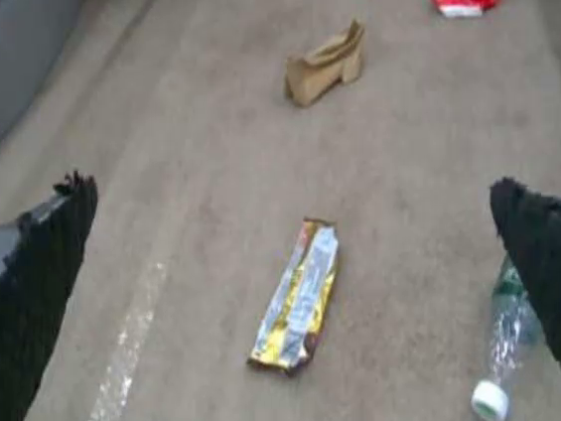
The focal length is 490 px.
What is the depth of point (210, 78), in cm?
103.6
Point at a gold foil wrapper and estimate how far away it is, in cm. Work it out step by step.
Position in the image: (293, 320)
Edge pixels: (277, 288), (327, 305)
Size in pixels = √((327 − 277)² + (305 − 288)²) = 53 px
Actual size ≈ 6.8 cm
Distance from the camera = focal length × actual size / size in pixels = 490 × 6.8 / 53 = 62.9 cm
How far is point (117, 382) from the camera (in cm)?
61.3
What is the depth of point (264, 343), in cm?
58.8
